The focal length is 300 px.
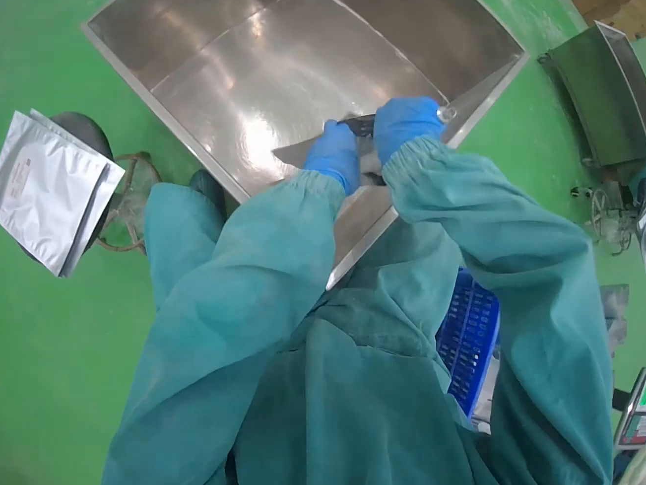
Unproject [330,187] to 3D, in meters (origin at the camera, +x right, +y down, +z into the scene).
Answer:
(0.008, -0.058, 0.317)

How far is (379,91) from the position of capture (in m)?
0.987

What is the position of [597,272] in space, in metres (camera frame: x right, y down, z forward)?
(1.399, 0.153, 1.056)

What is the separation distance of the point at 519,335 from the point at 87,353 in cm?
105.7

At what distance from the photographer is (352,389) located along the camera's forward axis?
0.331 meters

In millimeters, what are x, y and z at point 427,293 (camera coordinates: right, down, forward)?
(174, 85, 479)

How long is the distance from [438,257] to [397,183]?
258mm

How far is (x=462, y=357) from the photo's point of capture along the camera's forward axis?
1.947 ft

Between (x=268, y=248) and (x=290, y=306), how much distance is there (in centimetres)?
7.8

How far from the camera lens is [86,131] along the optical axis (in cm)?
40.6

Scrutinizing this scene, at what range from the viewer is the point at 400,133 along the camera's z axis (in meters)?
0.287

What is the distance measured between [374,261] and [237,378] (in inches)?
13.18

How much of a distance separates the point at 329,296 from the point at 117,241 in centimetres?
71.9

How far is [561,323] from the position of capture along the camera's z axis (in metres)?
0.172

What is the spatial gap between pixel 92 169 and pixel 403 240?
56.4 cm

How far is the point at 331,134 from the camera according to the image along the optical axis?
1.271ft

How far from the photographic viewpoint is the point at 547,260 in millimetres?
217

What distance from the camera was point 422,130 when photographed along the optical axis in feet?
0.914
